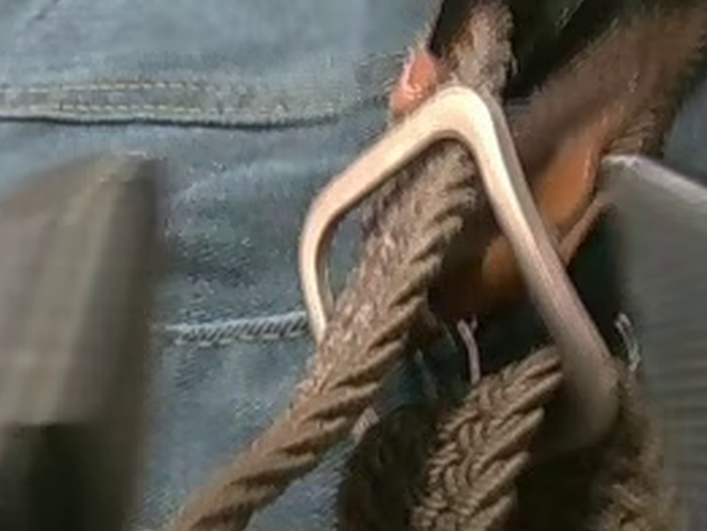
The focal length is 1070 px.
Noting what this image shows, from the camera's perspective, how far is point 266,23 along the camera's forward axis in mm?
238

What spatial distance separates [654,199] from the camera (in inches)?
4.34

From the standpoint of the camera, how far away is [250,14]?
0.799 ft

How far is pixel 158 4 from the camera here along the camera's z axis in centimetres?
26.2

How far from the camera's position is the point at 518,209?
0.143m

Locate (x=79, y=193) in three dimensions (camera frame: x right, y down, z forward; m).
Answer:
(-0.022, -0.006, 0.085)

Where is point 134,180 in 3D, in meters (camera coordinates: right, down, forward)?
(-0.019, -0.007, 0.090)

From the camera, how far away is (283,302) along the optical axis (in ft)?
0.558

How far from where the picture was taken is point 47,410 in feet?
0.210

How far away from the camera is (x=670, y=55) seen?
158mm
